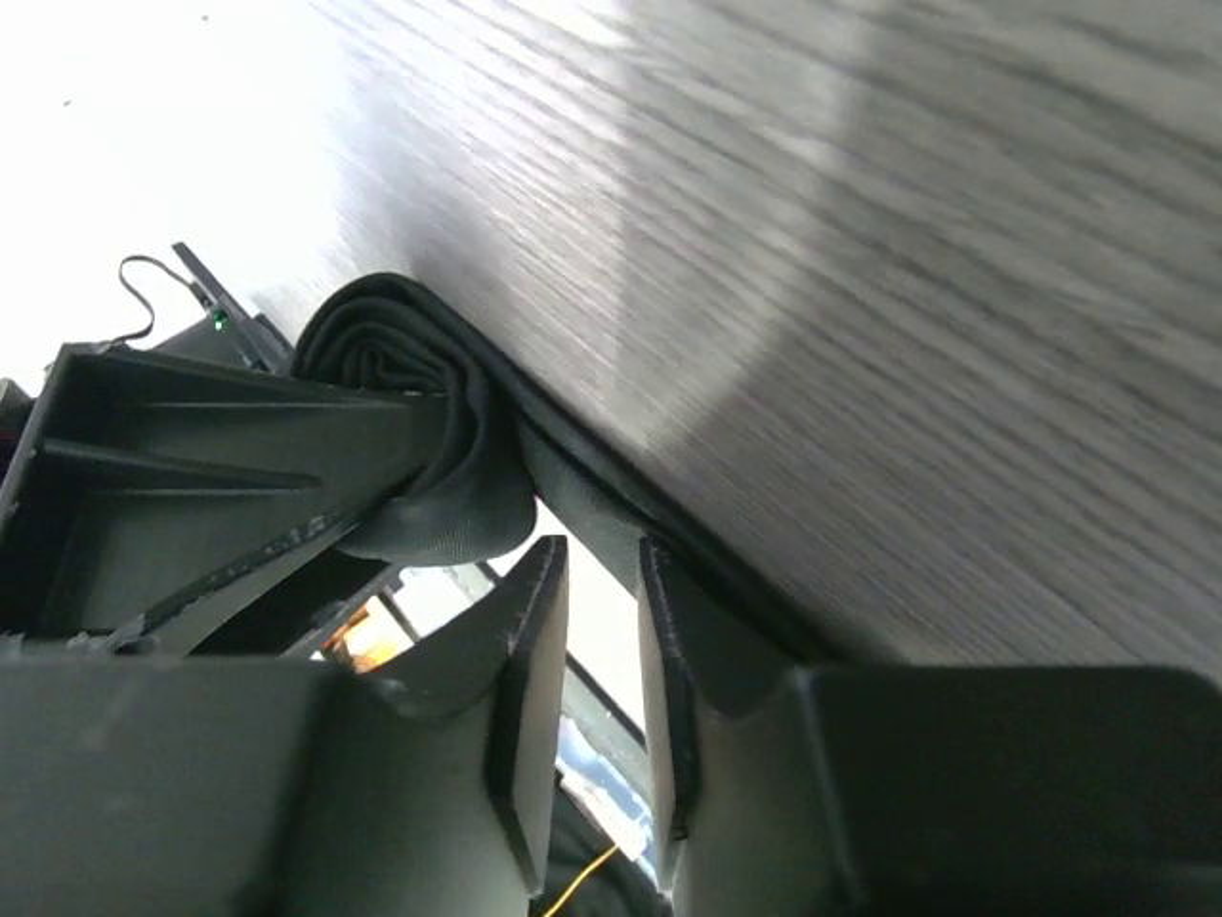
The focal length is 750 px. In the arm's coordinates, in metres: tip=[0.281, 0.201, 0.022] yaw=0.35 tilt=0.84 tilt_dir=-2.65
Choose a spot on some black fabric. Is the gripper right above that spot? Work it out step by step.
Black fabric: at (384, 335)
Spot straight below the gripper: (627, 526)
Gap right in the picture: about -0.073 m
Gap up in the picture: about 0.005 m
Picture right, in the arm's axes = (cos(yaw), sin(yaw)) = (cos(0.35), sin(0.35)) = (0.939, 0.343)
Picture up, in the arm's axes = (-sin(yaw), cos(yaw)) = (-0.343, 0.939)
Move = gap right * picture right + gap up * picture up = -0.073 * (0.939, 0.343) + 0.005 * (-0.343, 0.939) = (-0.070, -0.020) m
New position = tip + move = (0.281, 0.201) + (-0.070, -0.020) = (0.211, 0.181) m
Length of the move = sqrt((-0.070)^2 + (-0.020)^2) = 0.073 m
Lined up (within 0.02 m)? 0.073 >= 0.02, so no
